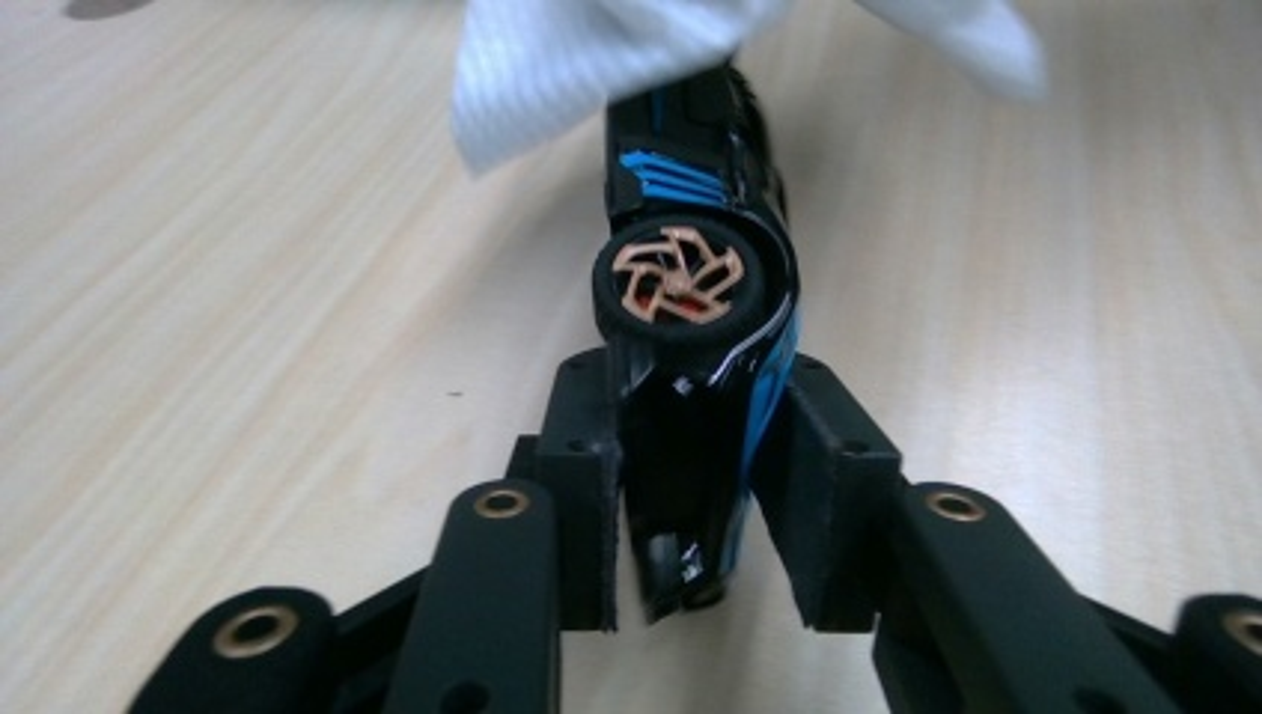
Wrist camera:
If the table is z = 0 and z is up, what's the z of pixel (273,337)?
0.000 m

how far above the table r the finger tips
0.030 m

